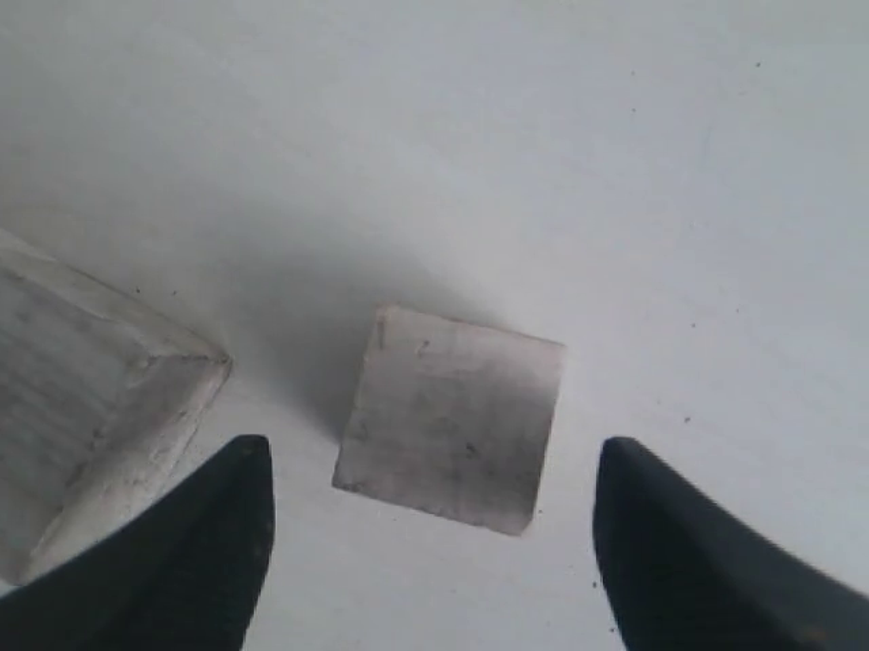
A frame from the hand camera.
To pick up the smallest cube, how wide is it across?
Roughly 0.038 m.
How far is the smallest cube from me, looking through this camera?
Roughly 0.131 m.
